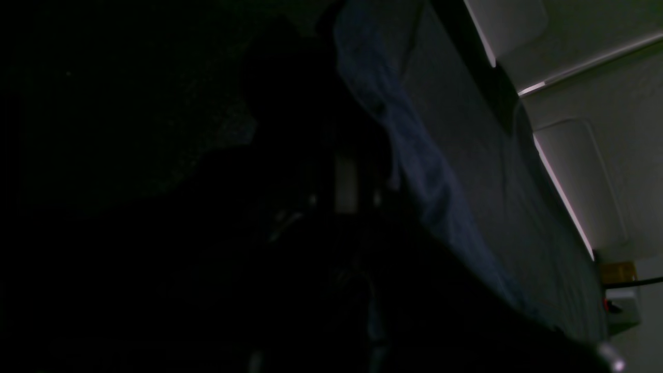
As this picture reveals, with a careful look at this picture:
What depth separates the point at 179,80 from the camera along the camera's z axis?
0.12m

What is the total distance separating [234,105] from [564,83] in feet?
2.18

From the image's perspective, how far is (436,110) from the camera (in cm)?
30.3

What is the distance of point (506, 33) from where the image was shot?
517mm

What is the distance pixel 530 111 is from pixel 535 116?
0.052 ft

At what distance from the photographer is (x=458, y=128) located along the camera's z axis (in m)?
0.33

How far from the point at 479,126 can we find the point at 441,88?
9.8 centimetres

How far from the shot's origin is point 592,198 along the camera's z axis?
663mm

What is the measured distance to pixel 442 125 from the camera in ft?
1.00

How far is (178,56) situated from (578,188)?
33.02 inches

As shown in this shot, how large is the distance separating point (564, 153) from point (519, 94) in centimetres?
17.7

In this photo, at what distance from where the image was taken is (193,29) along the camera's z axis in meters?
0.13

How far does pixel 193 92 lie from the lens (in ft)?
0.40

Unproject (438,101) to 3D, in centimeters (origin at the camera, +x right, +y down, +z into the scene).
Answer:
(11.4, -9.8, 31.4)

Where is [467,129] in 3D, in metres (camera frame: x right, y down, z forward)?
(0.164, -0.076, 0.353)

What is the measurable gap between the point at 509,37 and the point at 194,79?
0.60m

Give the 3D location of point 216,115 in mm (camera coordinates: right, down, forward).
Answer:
(-54, -33, 127)

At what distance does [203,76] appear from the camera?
0.13 metres
